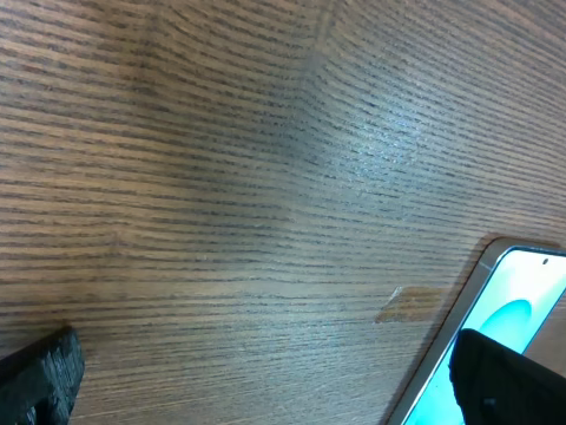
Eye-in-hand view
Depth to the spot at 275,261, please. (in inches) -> 4.5 inches
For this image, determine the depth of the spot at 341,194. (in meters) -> 0.115 meters
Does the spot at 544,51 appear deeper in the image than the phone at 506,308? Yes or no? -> no
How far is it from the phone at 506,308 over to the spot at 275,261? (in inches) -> 4.9 inches
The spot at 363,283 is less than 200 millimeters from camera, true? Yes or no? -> yes
